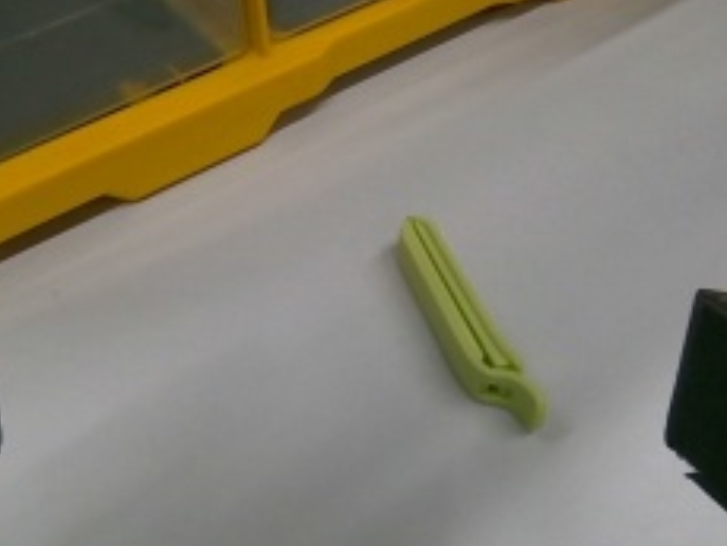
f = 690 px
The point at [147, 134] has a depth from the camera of 20.3cm.
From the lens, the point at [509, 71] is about 26.2cm away.
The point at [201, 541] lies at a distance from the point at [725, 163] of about 19.0cm.
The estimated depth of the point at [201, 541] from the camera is 14.5cm.
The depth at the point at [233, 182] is 22.4cm.
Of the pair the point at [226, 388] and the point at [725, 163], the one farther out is the point at [725, 163].
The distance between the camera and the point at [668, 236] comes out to 20.6cm.
